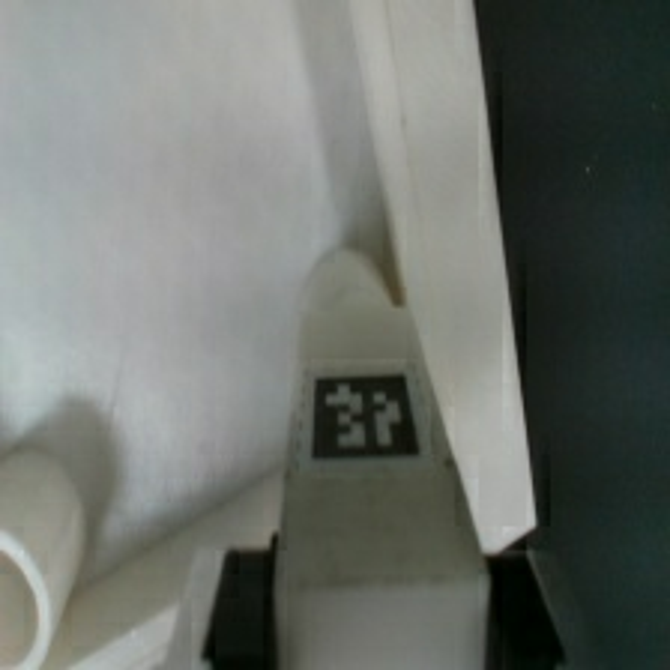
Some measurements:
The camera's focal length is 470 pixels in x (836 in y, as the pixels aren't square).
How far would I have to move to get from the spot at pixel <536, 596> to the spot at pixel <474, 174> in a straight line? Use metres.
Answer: Roughly 0.072 m.
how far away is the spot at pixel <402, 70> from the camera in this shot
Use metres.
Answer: Roughly 0.121 m.
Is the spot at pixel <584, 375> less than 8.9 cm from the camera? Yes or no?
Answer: No.
